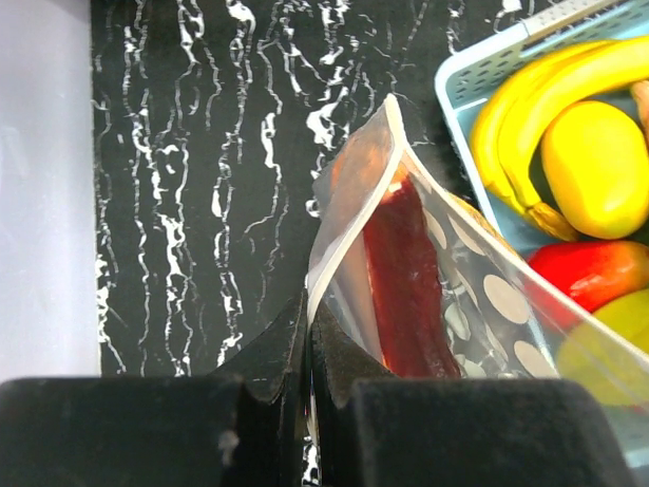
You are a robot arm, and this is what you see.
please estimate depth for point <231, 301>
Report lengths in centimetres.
41.6 cm.
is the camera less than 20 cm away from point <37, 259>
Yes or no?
No.
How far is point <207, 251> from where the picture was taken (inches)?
16.5 in.
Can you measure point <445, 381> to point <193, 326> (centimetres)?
42.8 cm.
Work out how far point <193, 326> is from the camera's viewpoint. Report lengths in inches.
16.8 in.
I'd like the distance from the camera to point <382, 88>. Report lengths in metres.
0.375 m.
